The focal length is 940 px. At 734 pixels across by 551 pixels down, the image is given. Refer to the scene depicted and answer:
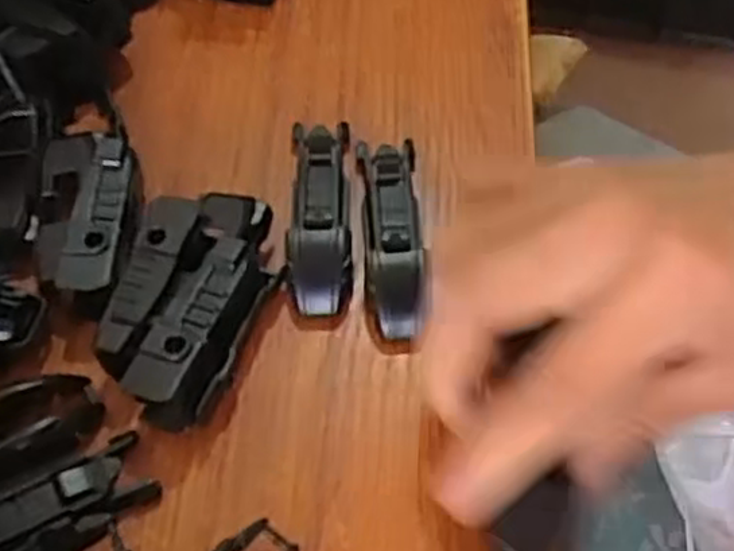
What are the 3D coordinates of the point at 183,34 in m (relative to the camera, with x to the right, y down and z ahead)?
(-0.068, -0.089, 0.344)

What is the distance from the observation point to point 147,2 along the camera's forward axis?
1.151 ft

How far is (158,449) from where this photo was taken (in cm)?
26.6

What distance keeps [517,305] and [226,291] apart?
3.42 inches

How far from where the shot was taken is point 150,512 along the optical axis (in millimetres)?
257

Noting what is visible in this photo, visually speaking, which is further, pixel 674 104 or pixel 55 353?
pixel 674 104

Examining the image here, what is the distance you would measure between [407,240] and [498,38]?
3.95 inches

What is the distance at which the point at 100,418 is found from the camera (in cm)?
27.0

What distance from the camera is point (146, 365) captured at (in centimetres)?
25.0

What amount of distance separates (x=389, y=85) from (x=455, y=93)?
0.024 meters

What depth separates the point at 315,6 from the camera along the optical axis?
350mm

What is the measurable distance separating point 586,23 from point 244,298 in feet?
3.246

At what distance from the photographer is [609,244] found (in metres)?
0.212

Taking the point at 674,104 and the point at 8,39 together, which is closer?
the point at 8,39

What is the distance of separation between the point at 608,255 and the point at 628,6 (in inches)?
39.86

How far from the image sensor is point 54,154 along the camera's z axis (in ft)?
0.943

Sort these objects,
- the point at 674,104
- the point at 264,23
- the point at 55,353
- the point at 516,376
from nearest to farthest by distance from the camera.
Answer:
the point at 516,376 < the point at 55,353 < the point at 264,23 < the point at 674,104

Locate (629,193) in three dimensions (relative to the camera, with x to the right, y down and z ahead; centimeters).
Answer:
(6.2, -1.9, 21.9)

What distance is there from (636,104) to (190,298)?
0.997 metres

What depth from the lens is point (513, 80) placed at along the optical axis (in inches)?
13.08

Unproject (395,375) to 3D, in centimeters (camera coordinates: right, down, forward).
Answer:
(0.8, 2.9, 27.6)

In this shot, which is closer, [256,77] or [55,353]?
[55,353]

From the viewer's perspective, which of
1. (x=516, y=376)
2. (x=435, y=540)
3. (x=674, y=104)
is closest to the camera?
(x=516, y=376)
